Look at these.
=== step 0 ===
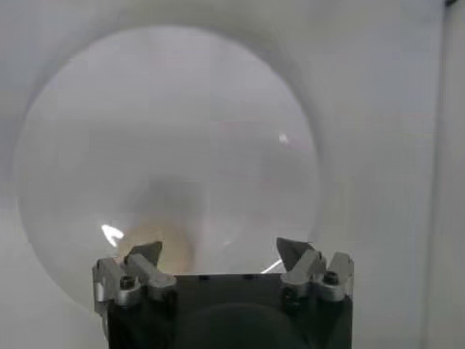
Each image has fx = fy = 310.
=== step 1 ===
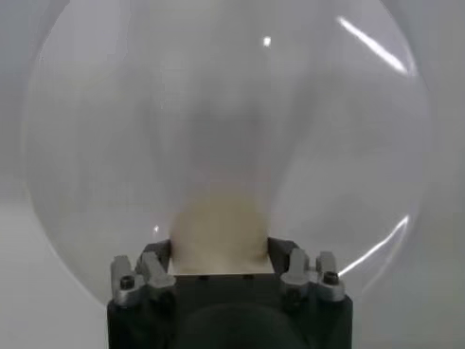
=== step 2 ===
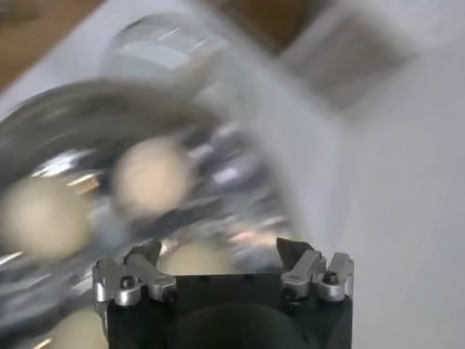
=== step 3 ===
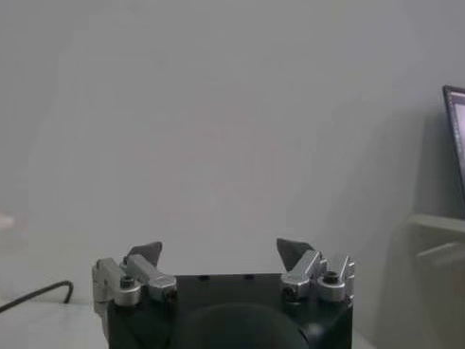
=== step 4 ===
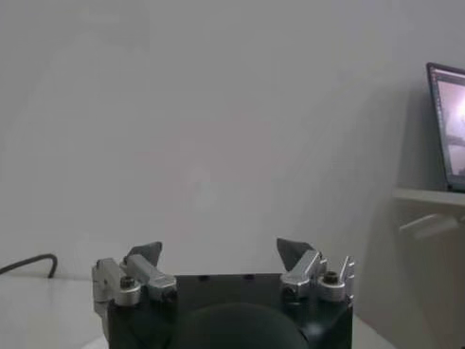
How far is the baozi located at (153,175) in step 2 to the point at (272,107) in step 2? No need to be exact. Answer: Around 44 cm
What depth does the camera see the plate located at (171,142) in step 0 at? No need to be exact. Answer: Around 35 cm
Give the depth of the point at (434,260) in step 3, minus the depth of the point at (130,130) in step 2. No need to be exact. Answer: 23 cm
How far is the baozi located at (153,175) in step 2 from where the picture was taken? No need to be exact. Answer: Around 28 cm
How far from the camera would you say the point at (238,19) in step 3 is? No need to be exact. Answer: Around 55 cm
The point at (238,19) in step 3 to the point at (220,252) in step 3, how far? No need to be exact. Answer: Around 41 cm
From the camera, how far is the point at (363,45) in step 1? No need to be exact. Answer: Around 26 cm
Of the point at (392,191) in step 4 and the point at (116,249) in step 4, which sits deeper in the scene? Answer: The point at (392,191) in step 4
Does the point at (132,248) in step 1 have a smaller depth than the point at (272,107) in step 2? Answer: Yep
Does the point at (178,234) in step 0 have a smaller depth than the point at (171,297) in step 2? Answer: Nope
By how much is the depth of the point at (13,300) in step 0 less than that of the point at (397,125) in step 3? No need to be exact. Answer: 30 cm
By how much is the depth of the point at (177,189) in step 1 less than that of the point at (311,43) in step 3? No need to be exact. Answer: 32 cm
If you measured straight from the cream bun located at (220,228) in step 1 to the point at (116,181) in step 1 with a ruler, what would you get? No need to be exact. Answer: Around 10 cm
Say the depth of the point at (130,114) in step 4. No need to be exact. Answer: Around 51 cm
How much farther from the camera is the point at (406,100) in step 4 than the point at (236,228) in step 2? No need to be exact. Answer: 30 cm
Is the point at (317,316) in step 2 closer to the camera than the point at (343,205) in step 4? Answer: Yep
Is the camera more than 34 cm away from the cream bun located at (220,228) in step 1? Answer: Nope
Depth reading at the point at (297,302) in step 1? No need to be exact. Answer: Around 15 cm
